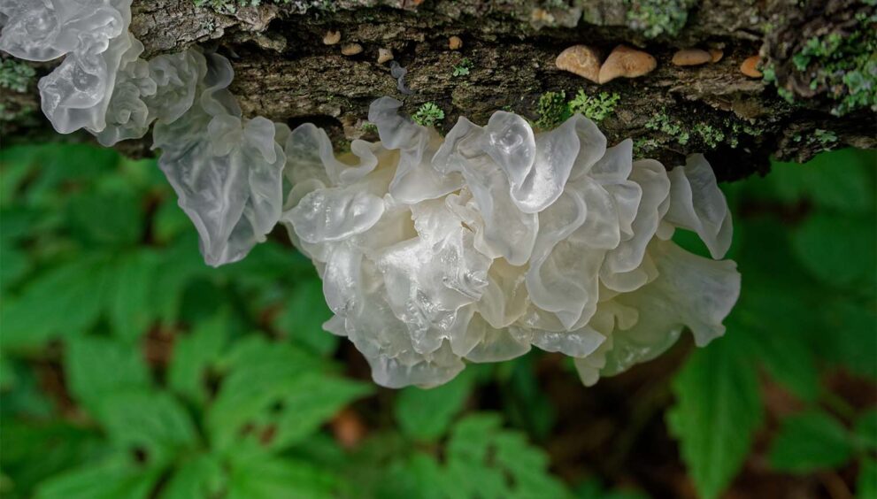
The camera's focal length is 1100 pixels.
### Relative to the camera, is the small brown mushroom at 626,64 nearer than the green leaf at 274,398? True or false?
true

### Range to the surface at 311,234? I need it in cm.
18.3 cm

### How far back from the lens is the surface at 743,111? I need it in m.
0.170 m

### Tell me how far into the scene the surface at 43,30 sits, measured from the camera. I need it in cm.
17.0 cm

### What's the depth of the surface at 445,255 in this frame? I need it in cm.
17.4 cm

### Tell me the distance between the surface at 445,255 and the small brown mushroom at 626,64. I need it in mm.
41 mm

